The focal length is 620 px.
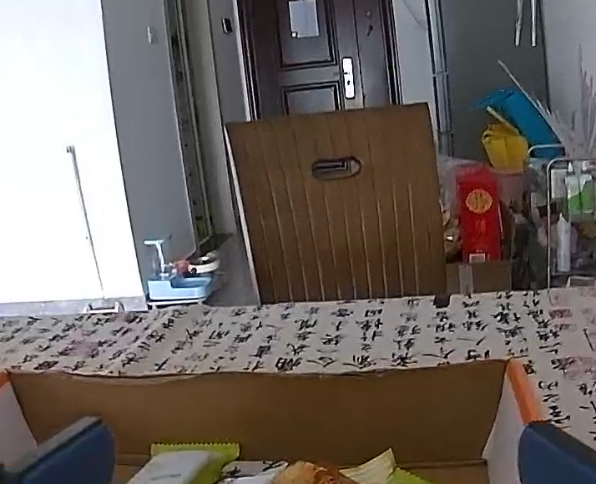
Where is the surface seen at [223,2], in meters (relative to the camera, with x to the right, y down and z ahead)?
(-0.548, -1.744, 4.268)

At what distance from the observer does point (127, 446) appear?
0.379 m

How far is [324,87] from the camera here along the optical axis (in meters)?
4.666

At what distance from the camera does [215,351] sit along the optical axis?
1.812ft

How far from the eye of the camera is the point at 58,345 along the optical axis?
24.00 inches

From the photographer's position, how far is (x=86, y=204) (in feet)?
9.223

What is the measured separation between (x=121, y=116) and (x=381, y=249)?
1966mm

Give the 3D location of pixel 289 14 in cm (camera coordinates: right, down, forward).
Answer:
(-7.6, -175.1, 457.0)

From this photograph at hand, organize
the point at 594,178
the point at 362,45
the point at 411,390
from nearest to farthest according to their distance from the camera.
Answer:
the point at 411,390, the point at 594,178, the point at 362,45

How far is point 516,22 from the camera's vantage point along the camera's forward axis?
2712 mm

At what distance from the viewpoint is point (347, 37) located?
454.3 cm

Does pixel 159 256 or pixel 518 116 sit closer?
pixel 518 116

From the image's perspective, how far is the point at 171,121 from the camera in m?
3.368

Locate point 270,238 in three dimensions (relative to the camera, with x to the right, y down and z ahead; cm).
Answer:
(-5.0, -0.7, 114.6)

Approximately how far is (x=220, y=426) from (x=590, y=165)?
5.948ft

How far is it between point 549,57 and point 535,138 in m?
0.542

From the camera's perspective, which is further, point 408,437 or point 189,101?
point 189,101

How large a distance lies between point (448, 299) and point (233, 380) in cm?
32.1

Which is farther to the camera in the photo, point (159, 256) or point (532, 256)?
point (159, 256)

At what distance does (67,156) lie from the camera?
2765 mm

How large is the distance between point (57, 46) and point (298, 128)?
1.972 meters

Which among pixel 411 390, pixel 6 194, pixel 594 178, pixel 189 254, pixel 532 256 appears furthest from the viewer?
pixel 189 254

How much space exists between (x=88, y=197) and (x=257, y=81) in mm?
2279
